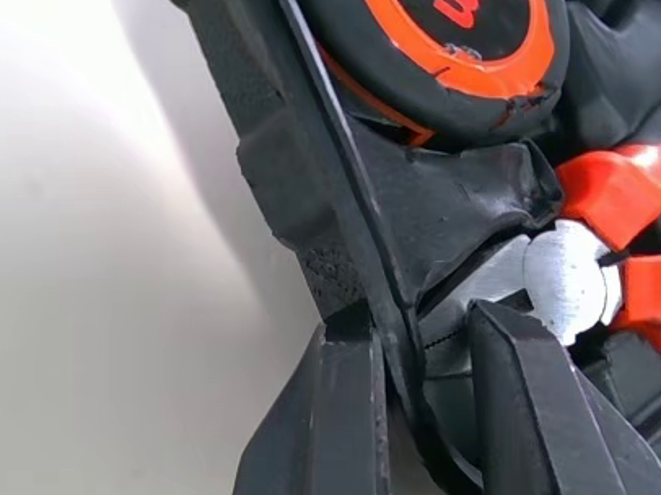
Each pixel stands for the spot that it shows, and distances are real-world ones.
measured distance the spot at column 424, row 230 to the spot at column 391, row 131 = 1.6 cm.
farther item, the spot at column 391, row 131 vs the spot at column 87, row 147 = The spot at column 87, row 147.
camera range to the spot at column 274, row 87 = 9.0 cm.
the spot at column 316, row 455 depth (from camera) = 6.4 cm.
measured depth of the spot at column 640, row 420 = 10.7 cm.
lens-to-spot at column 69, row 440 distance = 10.4 cm.
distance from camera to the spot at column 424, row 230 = 9.8 cm.
